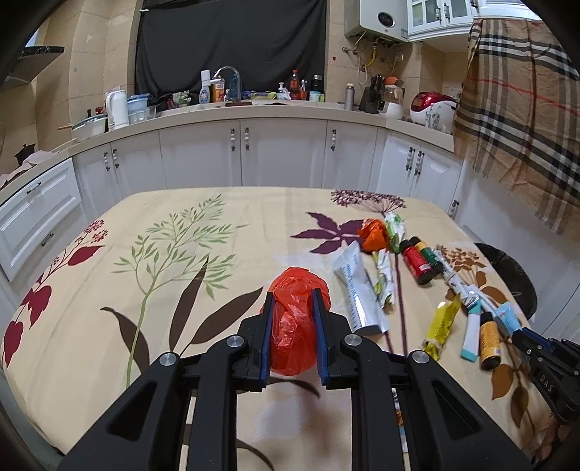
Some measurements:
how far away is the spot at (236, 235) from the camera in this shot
The camera is separated from the spot at (236, 235) by 0.312 meters.

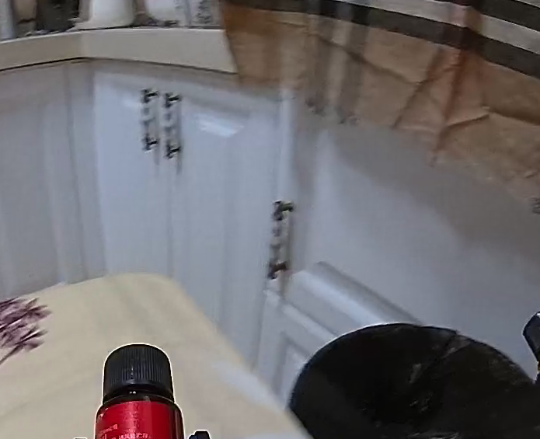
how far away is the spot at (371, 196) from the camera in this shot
The camera is separated from the spot at (371, 196) by 0.564 meters.

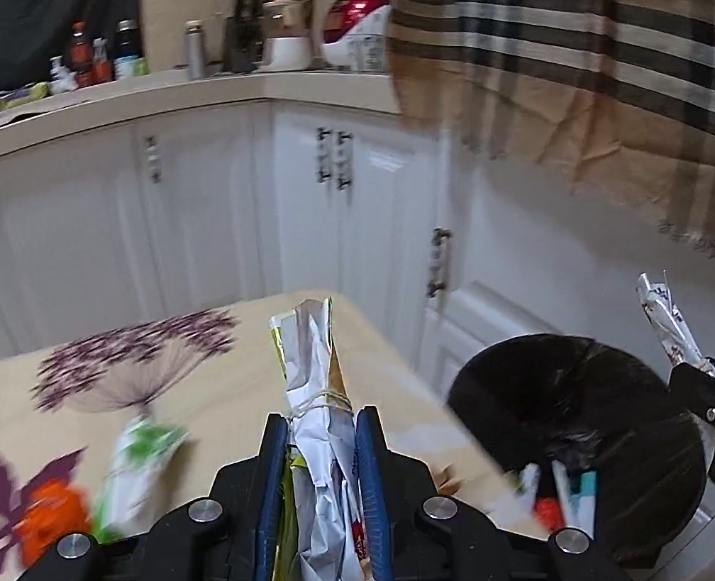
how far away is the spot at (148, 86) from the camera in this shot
The camera is separated from the spot at (148, 86) by 1.243 meters.

